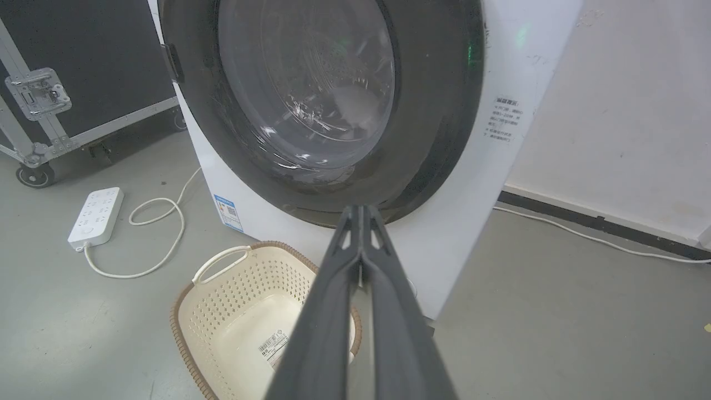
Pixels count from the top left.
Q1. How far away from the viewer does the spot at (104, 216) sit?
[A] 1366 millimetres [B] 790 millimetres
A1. [B]

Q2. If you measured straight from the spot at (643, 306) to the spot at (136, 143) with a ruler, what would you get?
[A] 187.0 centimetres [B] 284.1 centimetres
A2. [A]

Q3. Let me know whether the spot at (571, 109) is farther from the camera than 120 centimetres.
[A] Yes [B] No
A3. [B]

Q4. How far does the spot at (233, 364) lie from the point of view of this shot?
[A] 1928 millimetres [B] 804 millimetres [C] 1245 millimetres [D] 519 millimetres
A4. [D]

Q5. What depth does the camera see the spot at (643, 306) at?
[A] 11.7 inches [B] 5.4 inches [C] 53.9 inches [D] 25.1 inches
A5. [D]

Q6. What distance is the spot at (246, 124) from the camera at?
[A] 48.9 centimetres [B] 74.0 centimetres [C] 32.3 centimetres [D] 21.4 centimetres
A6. [A]

